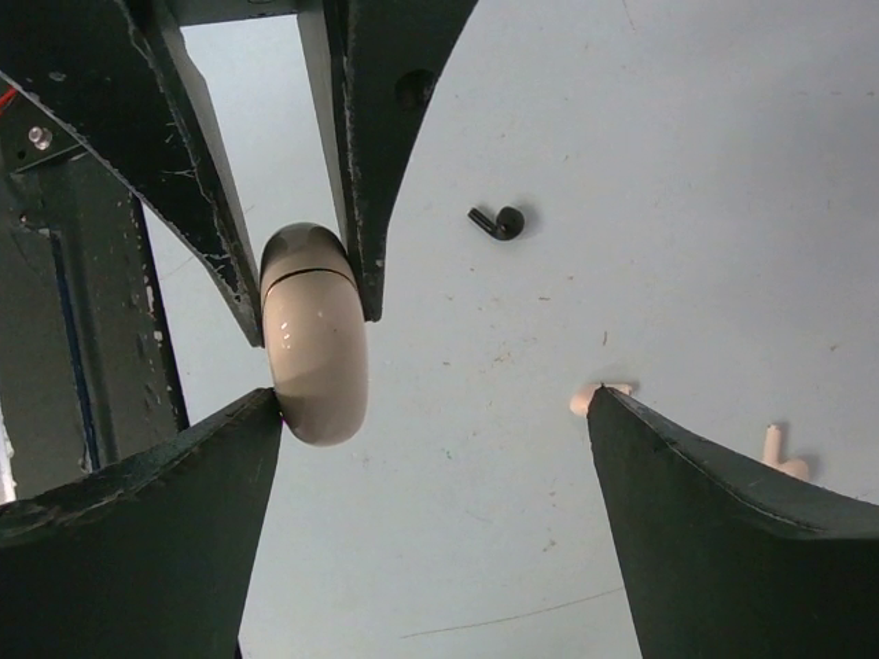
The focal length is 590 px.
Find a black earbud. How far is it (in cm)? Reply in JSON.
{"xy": [499, 221], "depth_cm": 31.2}
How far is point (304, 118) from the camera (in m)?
0.352
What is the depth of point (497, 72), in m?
0.331
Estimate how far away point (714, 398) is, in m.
0.292
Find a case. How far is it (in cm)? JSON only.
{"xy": [317, 343], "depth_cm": 12.7}
